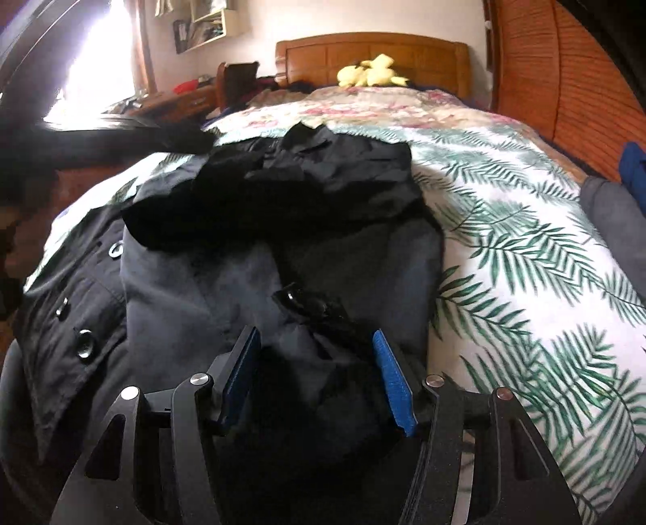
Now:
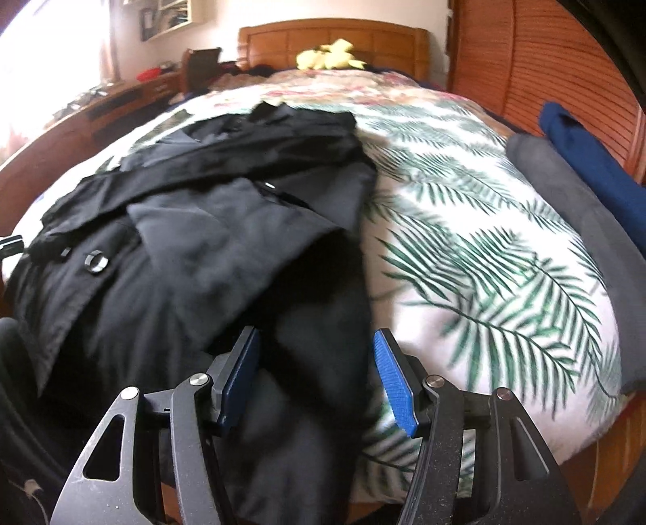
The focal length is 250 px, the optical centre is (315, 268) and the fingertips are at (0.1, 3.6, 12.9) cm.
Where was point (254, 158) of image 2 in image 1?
[284, 207]
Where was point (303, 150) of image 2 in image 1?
[346, 200]
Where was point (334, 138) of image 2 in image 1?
[387, 183]
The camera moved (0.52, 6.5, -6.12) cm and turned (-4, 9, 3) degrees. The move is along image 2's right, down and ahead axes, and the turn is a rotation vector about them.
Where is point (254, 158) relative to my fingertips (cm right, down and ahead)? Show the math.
In image 1: (284, 207)
Lens distortion: too large to triangulate
Estimated depth ≈ 24.9 cm
Right of the camera ≈ -6.7 cm
Down from the camera ≈ -12.0 cm
From the fingertips = (right, down, depth) − fingertips = (-6.7, -12.0, 24.9) − (0.1, 3.6, 12.9) = (-6.8, -15.6, 12.0) cm
Between the fingers? no
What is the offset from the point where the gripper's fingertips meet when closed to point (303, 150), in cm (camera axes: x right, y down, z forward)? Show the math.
In image 1: (346, 200)
Lens distortion: too large to triangulate
Estimated depth ≈ 26.3 cm
Right of the camera ≈ -1.5 cm
Down from the camera ≈ -13.5 cm
From the fingertips = (right, down, depth) − fingertips = (-1.5, -13.5, 26.3) − (0.1, 3.6, 12.9) = (-1.6, -17.1, 13.4) cm
Between the fingers? no
